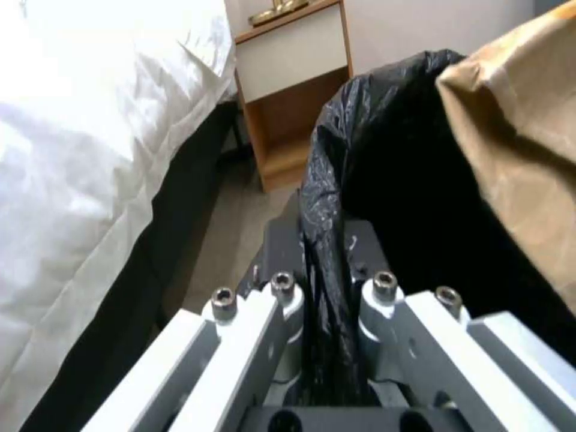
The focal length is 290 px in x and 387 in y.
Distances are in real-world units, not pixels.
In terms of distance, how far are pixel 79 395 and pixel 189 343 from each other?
0.37 m

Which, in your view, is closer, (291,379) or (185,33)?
(291,379)

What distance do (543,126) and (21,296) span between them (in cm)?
36.3

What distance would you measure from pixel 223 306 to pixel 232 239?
0.95 metres

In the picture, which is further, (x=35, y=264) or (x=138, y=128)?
(x=138, y=128)

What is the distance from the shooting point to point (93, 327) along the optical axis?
0.37m

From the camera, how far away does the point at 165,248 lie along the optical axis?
1.934 feet

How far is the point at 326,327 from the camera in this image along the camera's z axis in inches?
3.87

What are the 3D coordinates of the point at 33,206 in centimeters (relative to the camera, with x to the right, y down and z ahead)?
(-23.9, -0.5, 27.2)

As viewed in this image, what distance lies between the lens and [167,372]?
0.222ft

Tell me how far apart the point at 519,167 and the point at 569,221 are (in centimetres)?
2.2

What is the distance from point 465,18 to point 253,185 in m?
1.09

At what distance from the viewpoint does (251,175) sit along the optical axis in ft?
4.42

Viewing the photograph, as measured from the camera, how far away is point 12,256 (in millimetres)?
244

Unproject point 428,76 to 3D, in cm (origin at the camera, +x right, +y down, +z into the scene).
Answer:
(7.7, -5.6, 15.7)

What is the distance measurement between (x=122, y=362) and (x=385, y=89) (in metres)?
0.45

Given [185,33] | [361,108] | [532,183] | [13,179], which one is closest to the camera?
[532,183]

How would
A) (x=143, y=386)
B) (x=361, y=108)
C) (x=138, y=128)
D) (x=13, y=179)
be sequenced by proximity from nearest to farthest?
(x=143, y=386) < (x=361, y=108) < (x=13, y=179) < (x=138, y=128)

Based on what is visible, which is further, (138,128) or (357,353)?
(138,128)

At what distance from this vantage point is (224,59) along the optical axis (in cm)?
79.3

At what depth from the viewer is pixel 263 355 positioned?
0.248 ft

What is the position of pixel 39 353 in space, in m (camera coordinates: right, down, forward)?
(-0.219, 0.094, 0.254)

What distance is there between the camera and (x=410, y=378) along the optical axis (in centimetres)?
8.0
